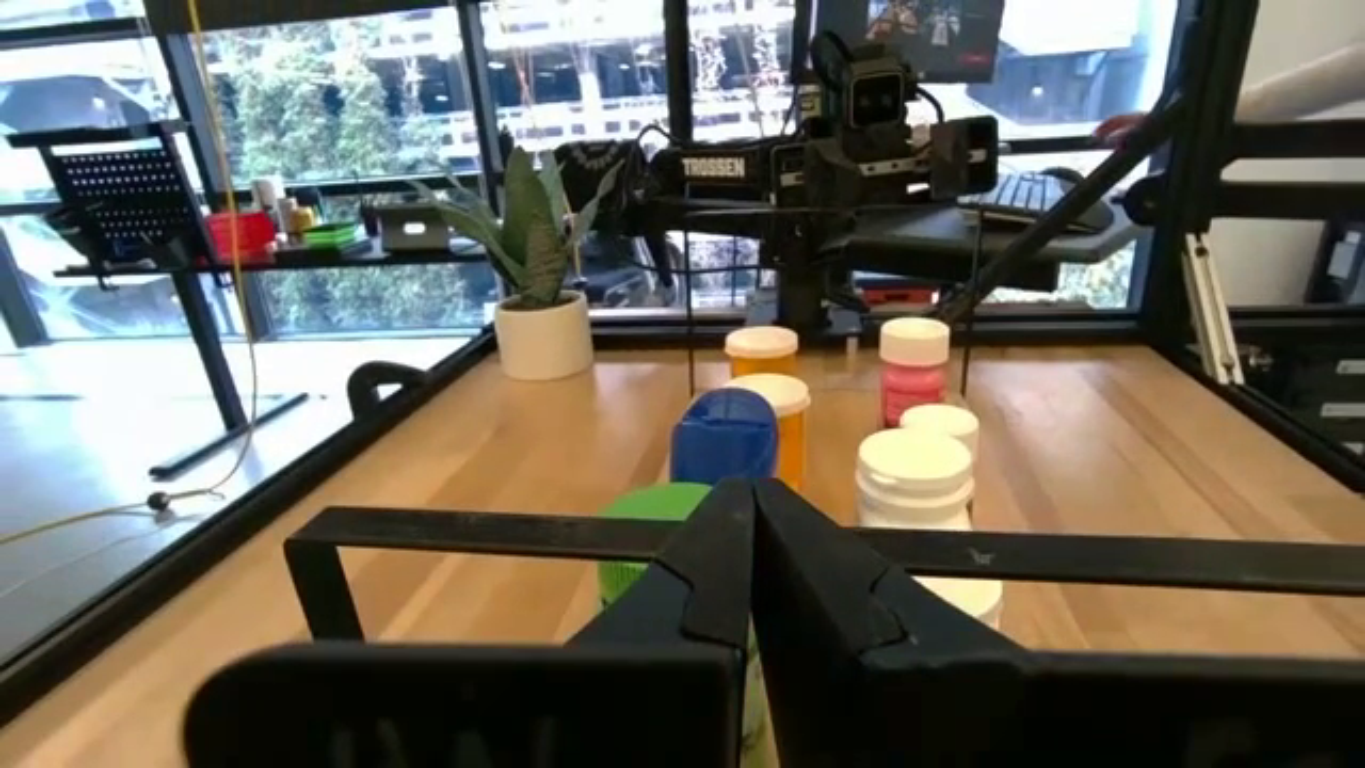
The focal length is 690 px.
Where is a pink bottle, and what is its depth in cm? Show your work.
Location: (911, 333)
Endpoints: (884, 373), (945, 373)
Apparent size = 945 - 884 = 61 px
Physical size ≈ 3.7 cm
Distance from the camera = focal length * physical size / apparent size = 690 * 3.7 / 61 = 41.9 cm
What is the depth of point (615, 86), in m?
2.811
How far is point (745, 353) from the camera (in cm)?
43.6
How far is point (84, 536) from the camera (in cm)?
207.0
